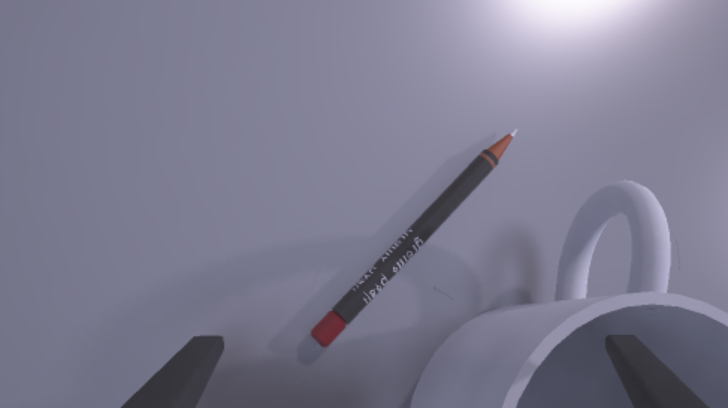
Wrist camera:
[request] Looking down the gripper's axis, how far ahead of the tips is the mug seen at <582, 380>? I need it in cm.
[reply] approximately 7.2 cm
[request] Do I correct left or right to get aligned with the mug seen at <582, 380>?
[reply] right
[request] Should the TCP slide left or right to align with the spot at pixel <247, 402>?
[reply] left
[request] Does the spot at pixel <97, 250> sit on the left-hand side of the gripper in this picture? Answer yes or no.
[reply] yes
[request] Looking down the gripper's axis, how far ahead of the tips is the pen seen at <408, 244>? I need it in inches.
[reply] approximately 3.1 in
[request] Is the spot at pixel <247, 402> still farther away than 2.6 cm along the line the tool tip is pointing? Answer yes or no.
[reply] yes
